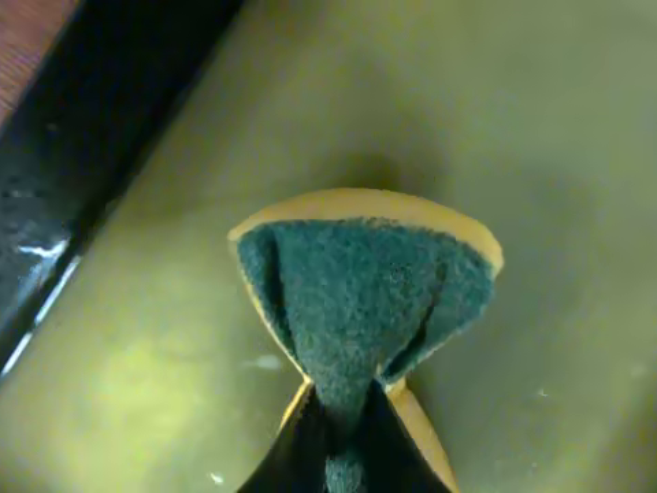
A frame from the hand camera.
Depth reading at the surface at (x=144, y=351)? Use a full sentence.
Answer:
By my estimate, the surface at (x=144, y=351) is 4.8in from the camera.
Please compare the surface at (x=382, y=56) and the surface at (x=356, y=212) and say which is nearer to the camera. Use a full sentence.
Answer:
Looking at the surface at (x=382, y=56) and the surface at (x=356, y=212), what sits nearer the lens is the surface at (x=356, y=212).
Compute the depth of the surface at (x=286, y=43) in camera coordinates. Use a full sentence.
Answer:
Relative to the camera, the surface at (x=286, y=43) sits at a depth of 4.5in.
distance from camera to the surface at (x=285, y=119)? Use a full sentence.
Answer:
Along the camera's viewing axis, the surface at (x=285, y=119) is 4.6in out.
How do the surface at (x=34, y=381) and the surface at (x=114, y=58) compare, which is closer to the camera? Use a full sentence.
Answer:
Between the surface at (x=34, y=381) and the surface at (x=114, y=58), the one more in the foreground is the surface at (x=114, y=58).
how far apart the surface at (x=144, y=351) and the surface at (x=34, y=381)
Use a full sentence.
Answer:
The segment joining the surface at (x=144, y=351) and the surface at (x=34, y=381) has a length of 1.2in.
